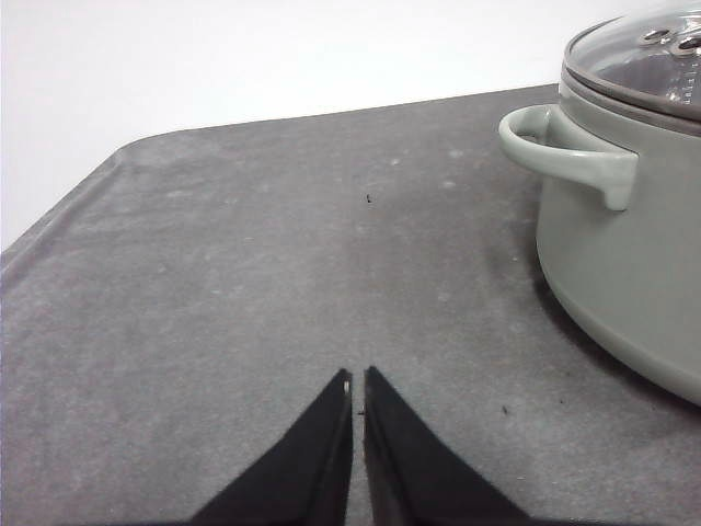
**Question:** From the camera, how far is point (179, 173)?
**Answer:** 23.5 in

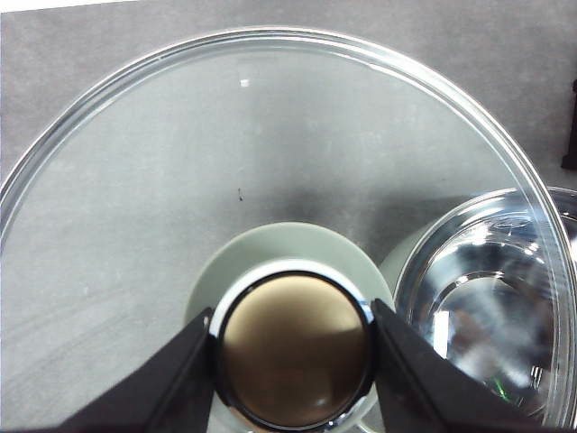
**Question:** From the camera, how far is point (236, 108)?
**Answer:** 19.9 in

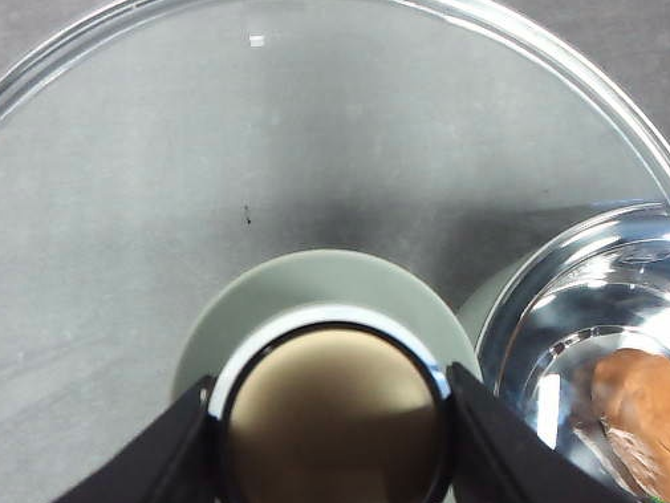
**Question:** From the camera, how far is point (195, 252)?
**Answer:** 18.4 in

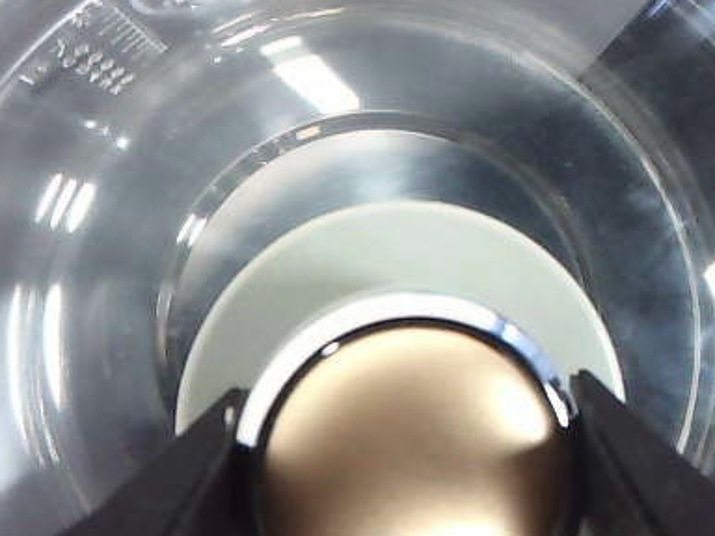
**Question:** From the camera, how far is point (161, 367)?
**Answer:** 10.3 in

